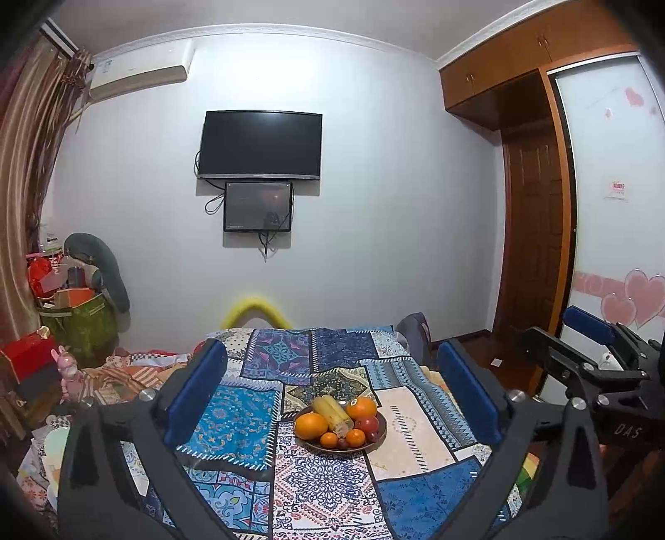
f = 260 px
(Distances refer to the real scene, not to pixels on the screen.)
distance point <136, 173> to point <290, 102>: 1.08 m
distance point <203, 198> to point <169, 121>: 0.60 m
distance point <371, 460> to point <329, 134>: 1.63 m
